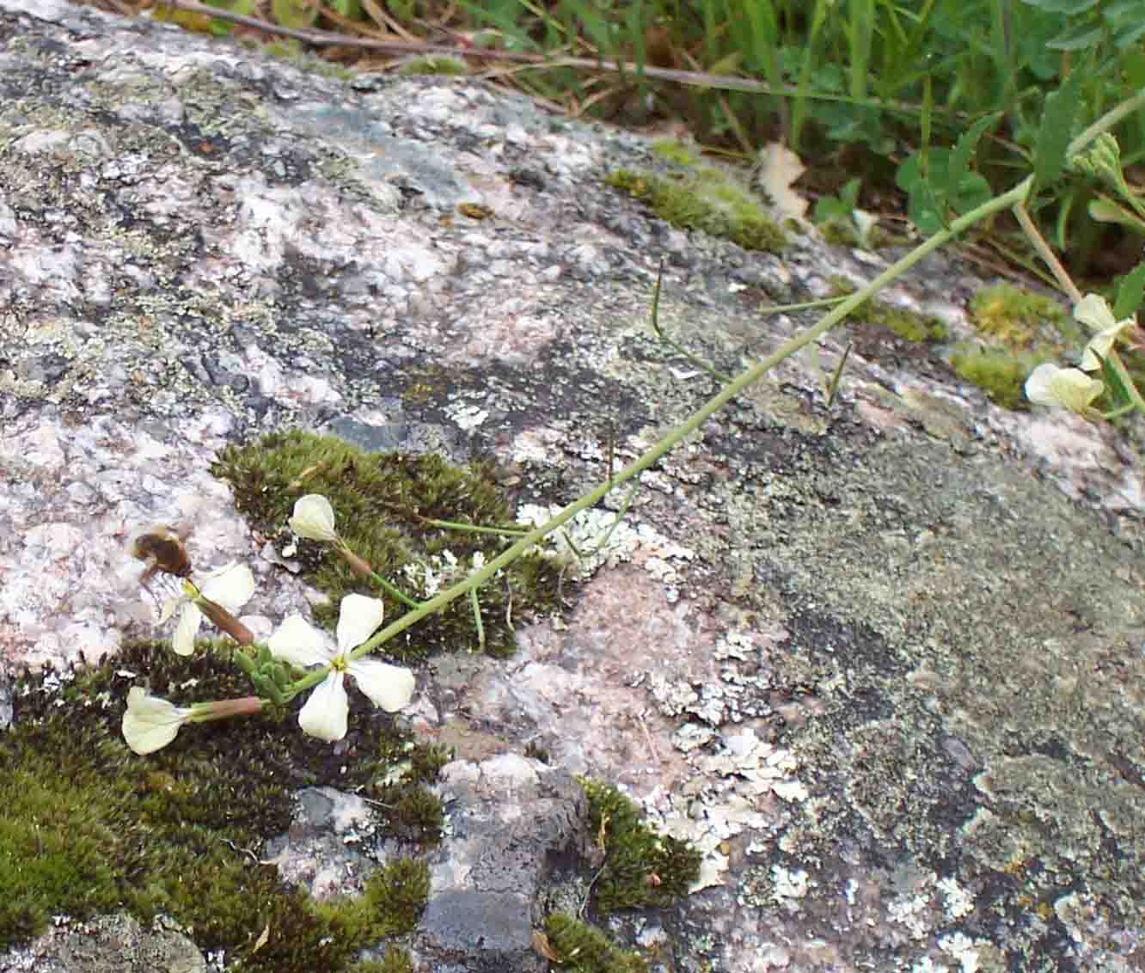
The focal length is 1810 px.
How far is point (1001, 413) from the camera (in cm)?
55.6
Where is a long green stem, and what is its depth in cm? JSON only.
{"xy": [697, 417], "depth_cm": 44.4}
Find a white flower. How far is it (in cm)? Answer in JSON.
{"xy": [338, 662], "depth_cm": 38.8}
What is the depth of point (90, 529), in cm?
42.7
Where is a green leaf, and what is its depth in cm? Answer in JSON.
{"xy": [1056, 131], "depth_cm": 48.1}
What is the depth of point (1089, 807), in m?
0.449
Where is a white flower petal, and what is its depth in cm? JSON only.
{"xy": [1062, 387], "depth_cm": 42.6}
